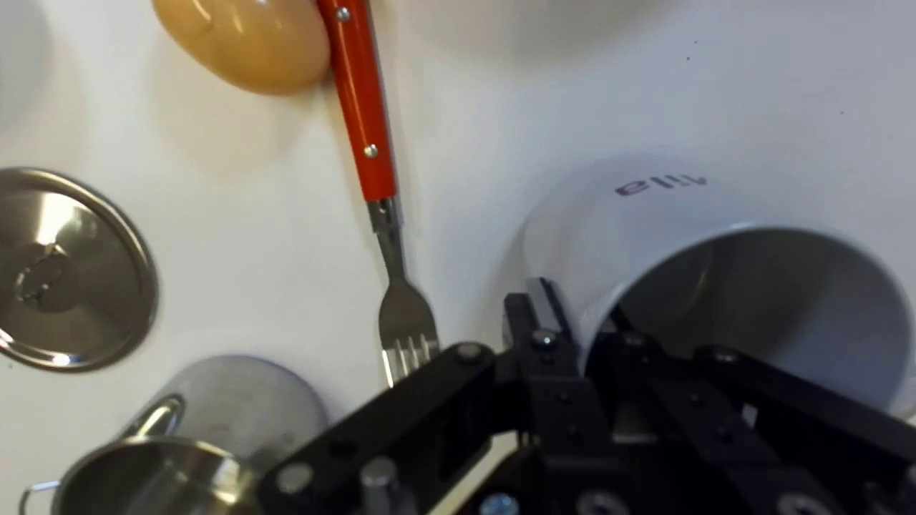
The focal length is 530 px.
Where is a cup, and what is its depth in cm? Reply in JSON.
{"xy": [656, 244], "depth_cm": 13.4}
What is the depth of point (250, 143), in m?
0.22
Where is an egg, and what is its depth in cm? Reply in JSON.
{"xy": [255, 40], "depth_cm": 17.4}
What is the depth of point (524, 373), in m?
0.12
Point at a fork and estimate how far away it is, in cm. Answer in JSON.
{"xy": [405, 313], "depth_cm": 24.2}
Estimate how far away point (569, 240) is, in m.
0.17
